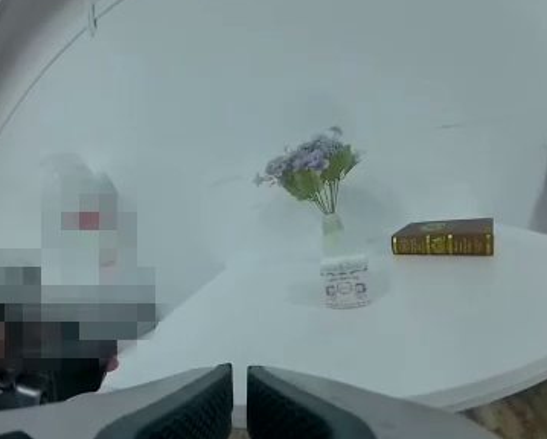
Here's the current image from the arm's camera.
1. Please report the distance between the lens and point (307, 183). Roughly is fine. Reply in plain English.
It's 22 in away.
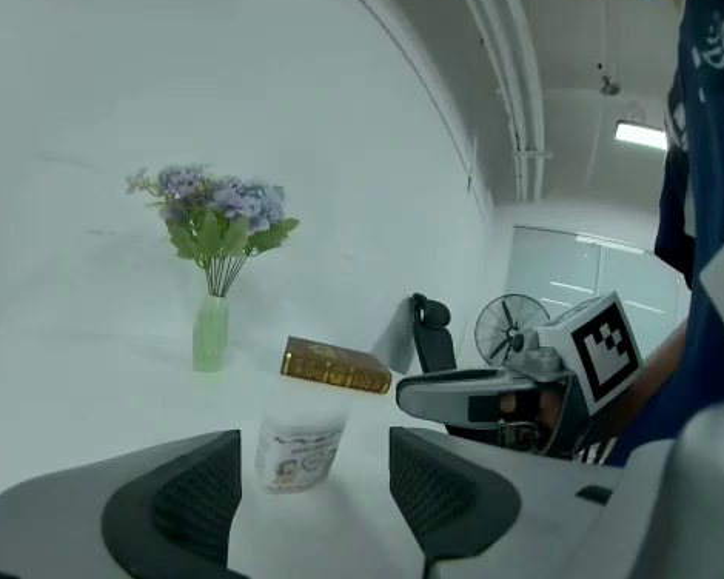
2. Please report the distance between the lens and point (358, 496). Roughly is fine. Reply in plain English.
It's 7 in away.
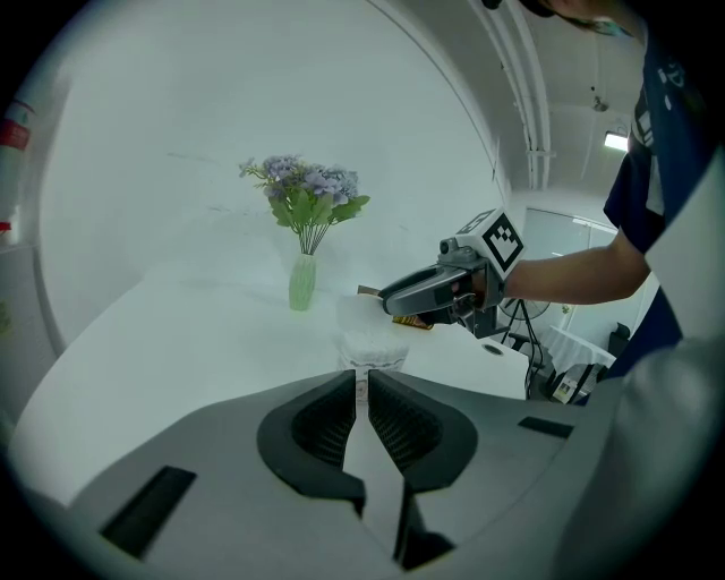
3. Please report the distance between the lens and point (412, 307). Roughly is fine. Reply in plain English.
It's 8 in away.
